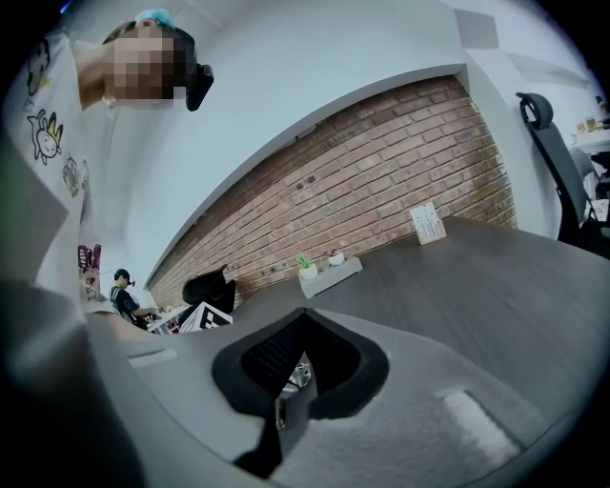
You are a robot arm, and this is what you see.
How far away does the spot at (331, 174) sit from the point where this was shot? 64.4 cm
How far away does the spot at (224, 177) sit from the point where this was shot? 68.4 cm
How far away does the spot at (419, 227) sit from the point where this was shot? 44.7 cm
How far away does the spot at (191, 195) sit from the point where this was shot? 81.0 cm
How far away does the spot at (361, 254) sit from the point where this was shot? 66.7 cm
How far away does the spot at (302, 214) sit from the point where this was shot? 73.4 cm
